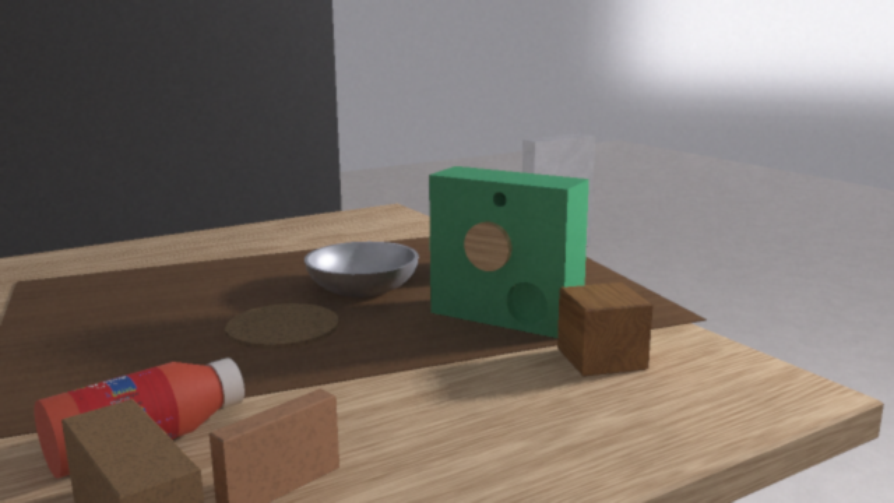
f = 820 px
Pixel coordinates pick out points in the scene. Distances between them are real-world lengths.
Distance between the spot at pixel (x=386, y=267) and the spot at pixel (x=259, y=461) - 0.376 m
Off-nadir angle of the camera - 74°
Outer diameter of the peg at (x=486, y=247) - 0.039 m
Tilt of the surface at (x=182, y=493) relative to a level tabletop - 90°
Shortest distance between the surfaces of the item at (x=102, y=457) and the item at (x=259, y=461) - 0.018 m
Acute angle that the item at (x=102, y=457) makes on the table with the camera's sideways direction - 51°
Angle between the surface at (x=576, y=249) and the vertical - 0°
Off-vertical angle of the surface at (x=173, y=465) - 90°
